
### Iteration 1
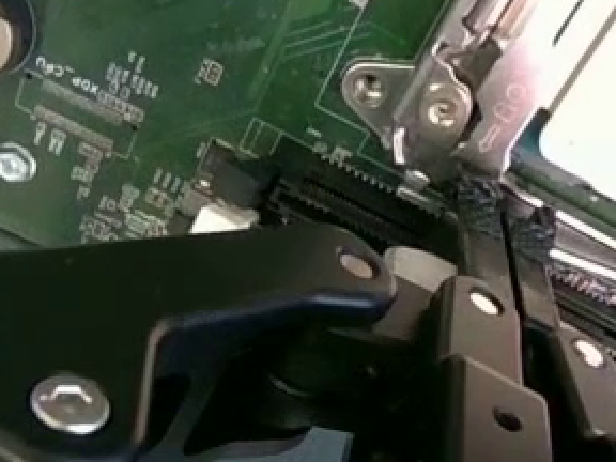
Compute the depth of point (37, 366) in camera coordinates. 7.7 centimeters
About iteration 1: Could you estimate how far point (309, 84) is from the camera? 15.2 centimeters

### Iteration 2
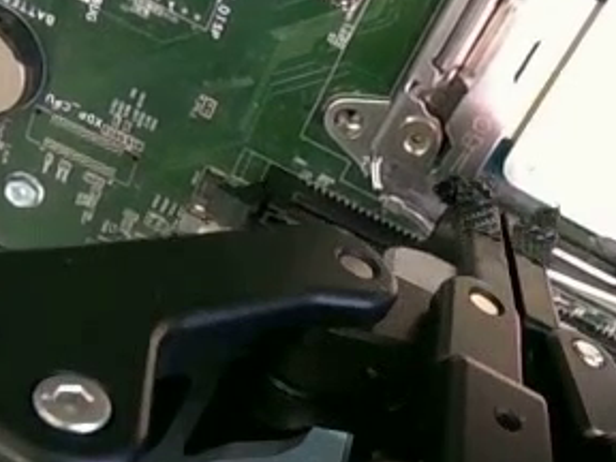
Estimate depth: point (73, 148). 17.8 centimeters
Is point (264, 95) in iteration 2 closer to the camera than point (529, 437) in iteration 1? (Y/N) N
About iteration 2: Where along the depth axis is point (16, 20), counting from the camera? 16.7 centimeters
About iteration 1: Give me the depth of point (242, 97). 15.5 centimeters
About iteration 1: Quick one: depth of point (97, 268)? 9.3 centimeters
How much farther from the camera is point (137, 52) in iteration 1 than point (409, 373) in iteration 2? 4.6 centimeters
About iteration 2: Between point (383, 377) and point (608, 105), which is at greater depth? point (608, 105)
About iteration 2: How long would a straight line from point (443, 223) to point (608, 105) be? 3.6 centimeters
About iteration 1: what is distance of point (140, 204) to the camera 17.0 centimeters
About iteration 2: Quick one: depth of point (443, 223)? 15.2 centimeters
